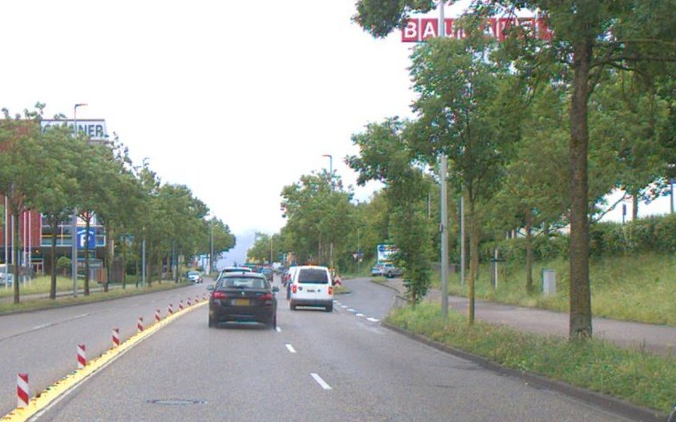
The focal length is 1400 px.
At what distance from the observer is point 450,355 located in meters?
28.0

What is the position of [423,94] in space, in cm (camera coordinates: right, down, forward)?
(200, -262, 3363)

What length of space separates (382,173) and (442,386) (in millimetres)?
23810

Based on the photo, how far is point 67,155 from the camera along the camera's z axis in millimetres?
61694

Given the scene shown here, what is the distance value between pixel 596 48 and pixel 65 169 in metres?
40.8

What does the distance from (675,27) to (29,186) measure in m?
41.8

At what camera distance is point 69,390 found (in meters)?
17.4

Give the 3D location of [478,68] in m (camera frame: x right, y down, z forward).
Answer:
(3.08, -2.98, 31.42)

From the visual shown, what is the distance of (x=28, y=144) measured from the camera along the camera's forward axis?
199ft

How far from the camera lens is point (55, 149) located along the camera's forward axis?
61503 millimetres

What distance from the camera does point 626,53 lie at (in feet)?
76.7

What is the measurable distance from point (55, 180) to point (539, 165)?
2064 centimetres

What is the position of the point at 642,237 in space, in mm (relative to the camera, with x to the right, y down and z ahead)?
(11722, 1012, 55457)

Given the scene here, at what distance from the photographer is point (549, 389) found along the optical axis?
65.0 feet

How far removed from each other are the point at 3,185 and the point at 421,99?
105 feet

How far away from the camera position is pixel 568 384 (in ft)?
64.6

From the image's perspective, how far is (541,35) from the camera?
2611 cm
